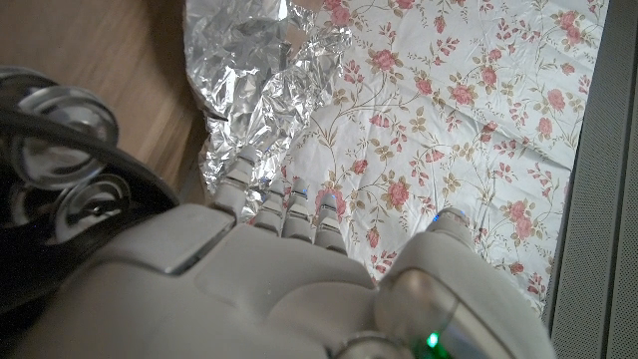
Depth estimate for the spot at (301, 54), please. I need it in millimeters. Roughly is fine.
249 mm
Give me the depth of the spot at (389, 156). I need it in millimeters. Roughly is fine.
594 mm
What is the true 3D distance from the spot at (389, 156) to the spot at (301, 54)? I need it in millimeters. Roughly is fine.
404 mm
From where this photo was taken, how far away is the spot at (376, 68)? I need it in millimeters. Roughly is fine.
592 mm
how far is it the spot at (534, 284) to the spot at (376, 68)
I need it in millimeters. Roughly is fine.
711 mm
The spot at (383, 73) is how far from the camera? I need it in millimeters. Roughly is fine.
594 mm
